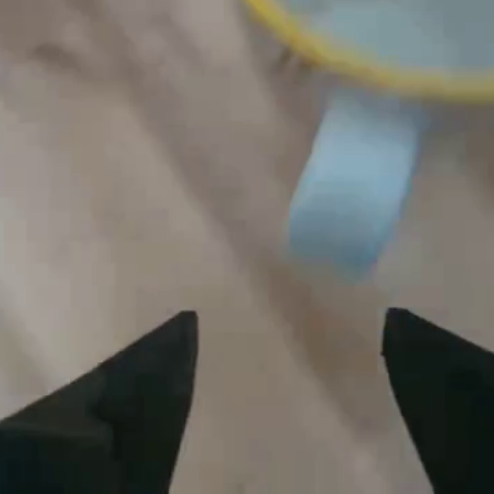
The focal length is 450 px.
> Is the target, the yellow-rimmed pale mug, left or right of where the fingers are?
right
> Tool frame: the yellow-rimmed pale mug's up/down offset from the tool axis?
up 6.6 centimetres
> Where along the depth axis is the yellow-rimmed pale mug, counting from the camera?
15.0 centimetres
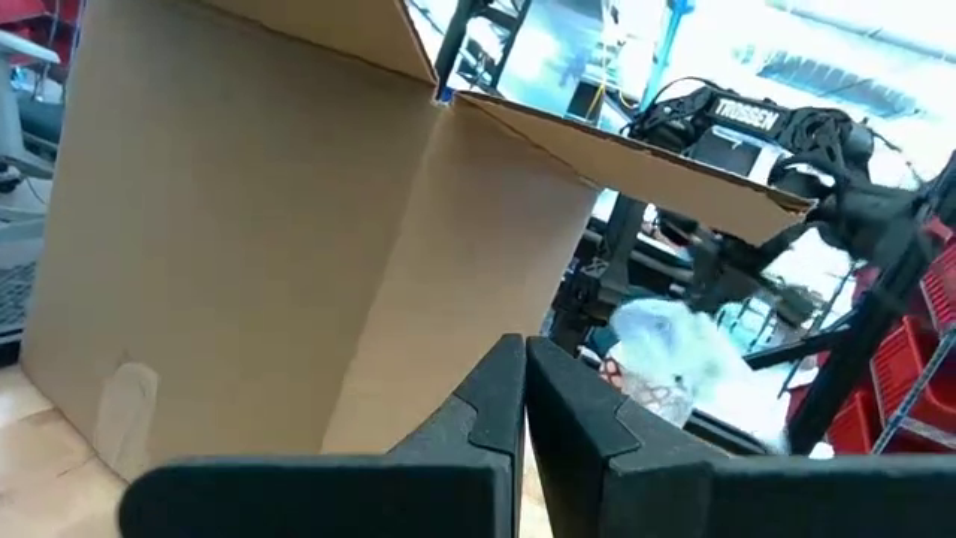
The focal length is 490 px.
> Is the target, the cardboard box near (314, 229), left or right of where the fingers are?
left
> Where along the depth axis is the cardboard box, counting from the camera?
23.0 centimetres
